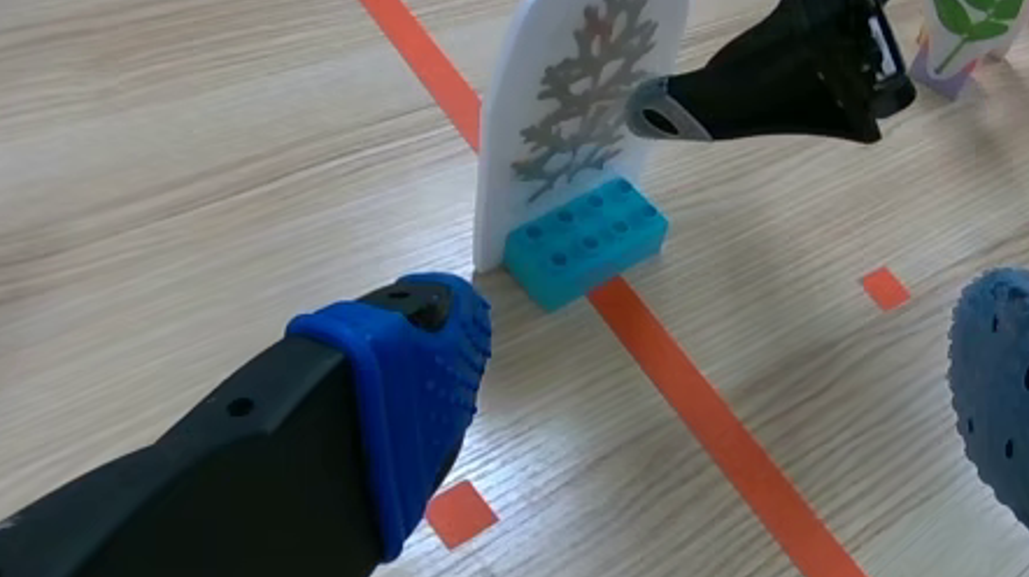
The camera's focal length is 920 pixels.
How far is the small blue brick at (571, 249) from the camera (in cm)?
40.0
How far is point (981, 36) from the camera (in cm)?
49.9
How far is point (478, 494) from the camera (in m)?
0.324
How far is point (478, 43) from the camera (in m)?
0.481
